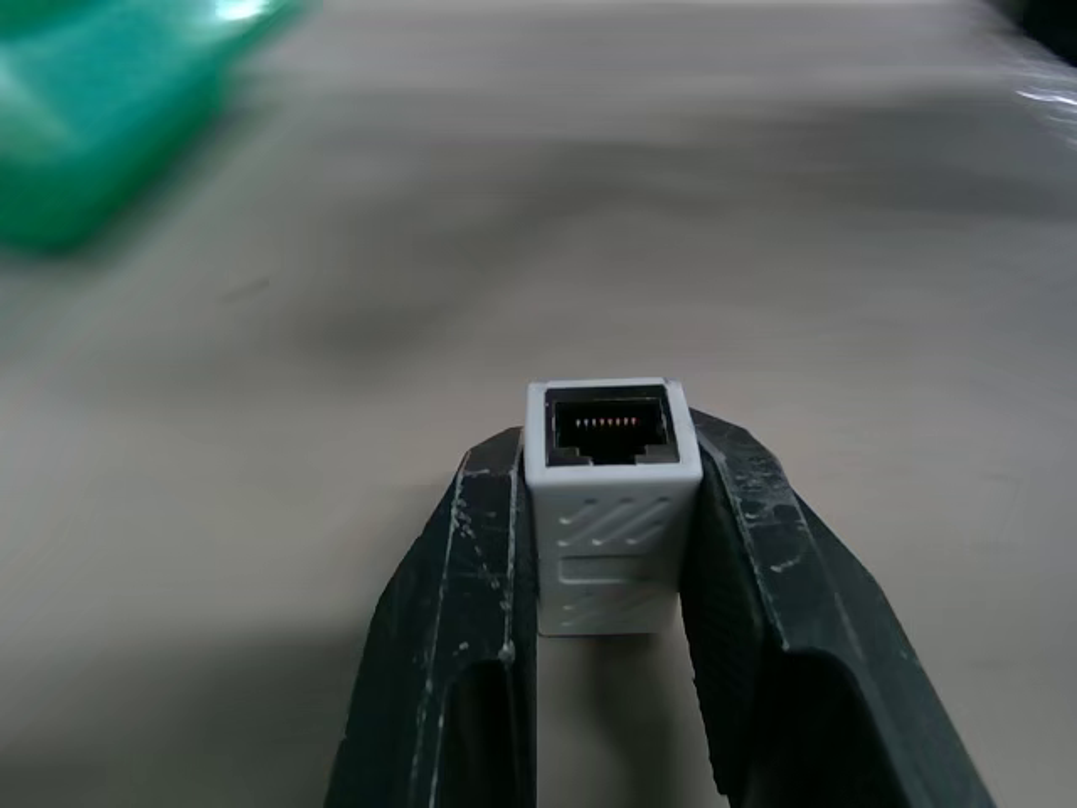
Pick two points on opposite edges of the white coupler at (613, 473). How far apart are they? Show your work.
Physical size ~ 3.6 cm
Edge pixels: (609, 380), (621, 634)
Apparent size = sqrt((621 - 609)**2 + (634 - 380)**2) = 254 px
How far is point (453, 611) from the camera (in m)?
0.062
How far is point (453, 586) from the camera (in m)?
0.064
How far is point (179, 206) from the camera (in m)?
0.181
